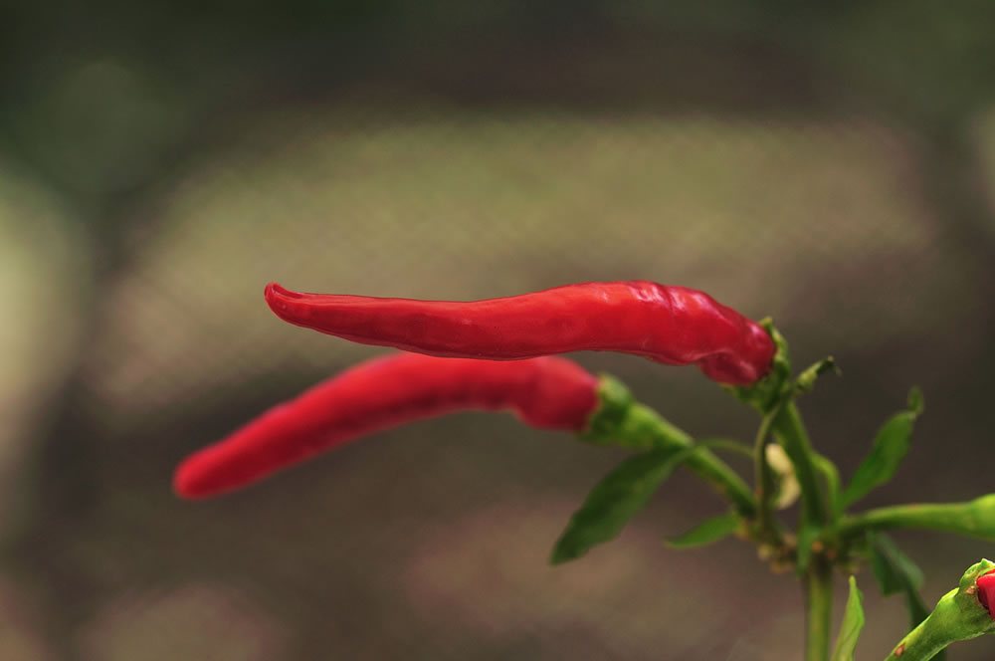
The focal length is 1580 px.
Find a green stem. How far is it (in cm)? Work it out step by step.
Pixel: (661, 436)
Edge pixels: (601, 404), (754, 500)
Apparent size = √((754 - 601)² + (500 - 404)²) = 181 px
True size ≈ 2.9 cm
Distance from the camera = focal length × true size / apparent size = 1580 × 2.9 / 181 = 25.3 cm
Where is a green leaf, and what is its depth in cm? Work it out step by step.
Pixel: (616, 502)
Edge pixels: (551, 561), (692, 449)
Apparent size = √((692 - 551)² + (561 - 449)²) = 180 px
True size ≈ 2.7 cm
Distance from the camera = focal length × true size / apparent size = 1580 × 2.7 / 180 = 23.7 cm
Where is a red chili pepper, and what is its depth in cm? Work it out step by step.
Pixel: (548, 325)
Edge pixels: (270, 305), (771, 340)
Apparent size = √((771 - 270)² + (340 - 305)²) = 502 px
True size ≈ 6.4 cm
Distance from the camera = focal length × true size / apparent size = 1580 × 6.4 / 502 = 20.1 cm
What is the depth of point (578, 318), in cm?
20.2
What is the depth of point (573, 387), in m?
0.25
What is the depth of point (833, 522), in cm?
23.5
